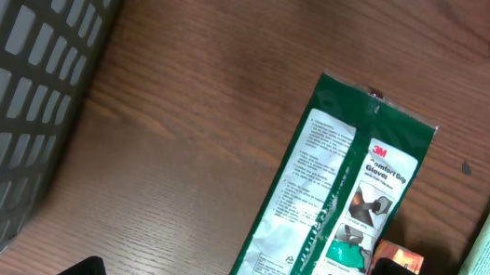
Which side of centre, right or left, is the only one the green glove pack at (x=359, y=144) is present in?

right

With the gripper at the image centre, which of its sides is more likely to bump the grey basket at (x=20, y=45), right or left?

left

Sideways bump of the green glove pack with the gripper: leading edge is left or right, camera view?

right

